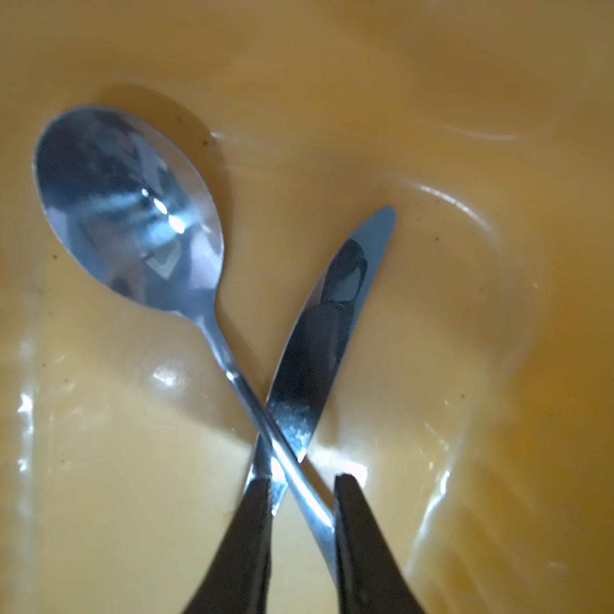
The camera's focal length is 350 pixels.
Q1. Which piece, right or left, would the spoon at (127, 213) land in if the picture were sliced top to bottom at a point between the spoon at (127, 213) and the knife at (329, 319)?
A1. left

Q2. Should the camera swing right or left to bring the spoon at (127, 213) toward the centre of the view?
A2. left

